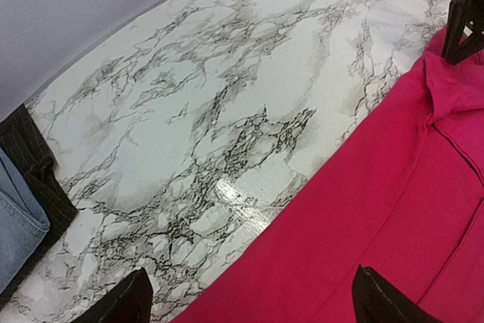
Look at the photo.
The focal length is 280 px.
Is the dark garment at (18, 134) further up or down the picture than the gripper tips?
up
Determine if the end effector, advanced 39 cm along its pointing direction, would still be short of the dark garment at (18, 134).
no
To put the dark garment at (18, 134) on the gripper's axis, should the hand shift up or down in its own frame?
down
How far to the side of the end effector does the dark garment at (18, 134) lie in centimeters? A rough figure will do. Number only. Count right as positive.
-31
